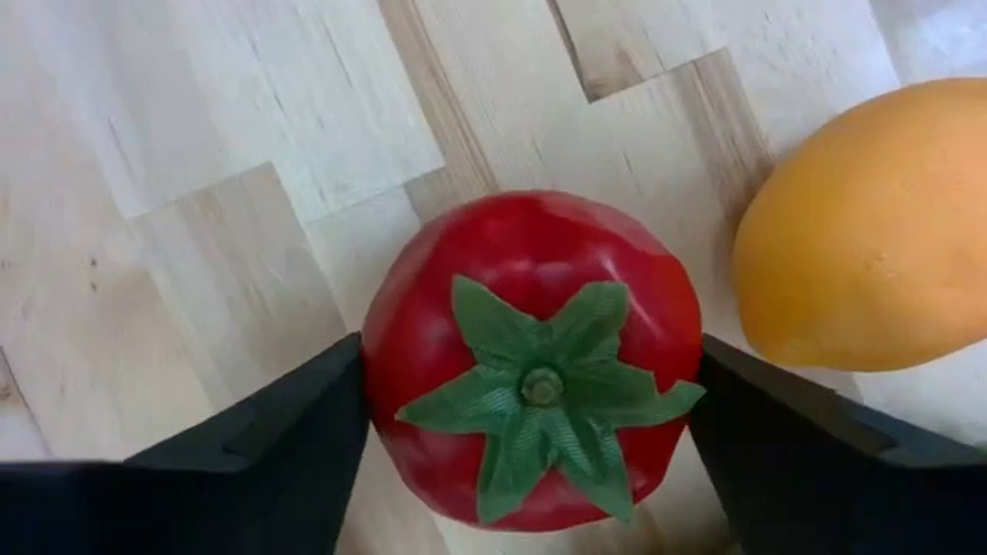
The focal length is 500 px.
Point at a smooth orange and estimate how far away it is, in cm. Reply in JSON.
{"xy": [872, 232], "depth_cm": 10.0}
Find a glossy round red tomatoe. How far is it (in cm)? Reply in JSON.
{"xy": [532, 363], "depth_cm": 8.0}
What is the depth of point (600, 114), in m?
0.14
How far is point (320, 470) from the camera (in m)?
0.07
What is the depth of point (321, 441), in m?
0.07
